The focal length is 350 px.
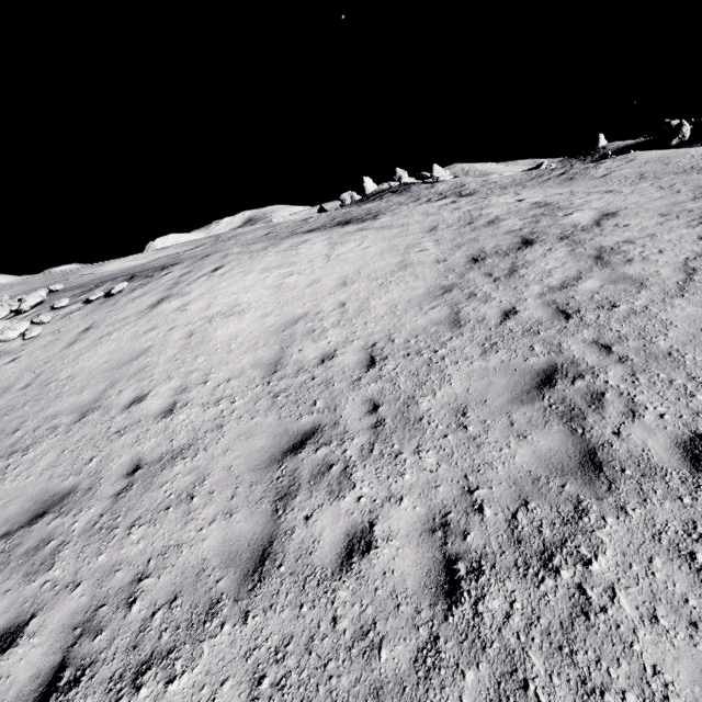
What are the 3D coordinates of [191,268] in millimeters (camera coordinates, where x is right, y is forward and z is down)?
(-6156, 13539, -3194)

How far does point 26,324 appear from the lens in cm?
1181

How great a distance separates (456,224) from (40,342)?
15725 mm

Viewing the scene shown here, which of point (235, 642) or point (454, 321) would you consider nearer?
point (235, 642)

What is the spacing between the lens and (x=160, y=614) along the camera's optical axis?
383 centimetres

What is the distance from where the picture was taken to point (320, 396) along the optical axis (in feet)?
21.3

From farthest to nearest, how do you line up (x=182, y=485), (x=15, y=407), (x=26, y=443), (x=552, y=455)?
(x=15, y=407) > (x=26, y=443) > (x=182, y=485) > (x=552, y=455)

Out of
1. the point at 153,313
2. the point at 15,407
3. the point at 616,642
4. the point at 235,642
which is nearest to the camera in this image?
the point at 616,642

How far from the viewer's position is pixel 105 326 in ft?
35.6

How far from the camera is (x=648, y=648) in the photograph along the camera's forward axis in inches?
110

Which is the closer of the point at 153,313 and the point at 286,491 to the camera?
the point at 286,491

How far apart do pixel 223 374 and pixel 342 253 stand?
7312mm

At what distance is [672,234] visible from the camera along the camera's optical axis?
31.9 feet

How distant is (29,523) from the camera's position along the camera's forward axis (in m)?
5.36

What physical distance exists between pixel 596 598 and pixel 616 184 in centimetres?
2330

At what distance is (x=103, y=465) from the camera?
611 centimetres

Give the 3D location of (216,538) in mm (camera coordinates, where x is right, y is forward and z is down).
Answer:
(-1712, 4473, 2383)

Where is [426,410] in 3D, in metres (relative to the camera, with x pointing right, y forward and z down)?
(1.21, 5.65, 0.96)

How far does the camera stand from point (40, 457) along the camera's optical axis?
662 cm

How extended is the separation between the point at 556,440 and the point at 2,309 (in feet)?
60.2

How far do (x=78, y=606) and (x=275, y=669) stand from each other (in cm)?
264

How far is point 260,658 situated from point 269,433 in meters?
3.06

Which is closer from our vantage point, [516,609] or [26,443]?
[516,609]
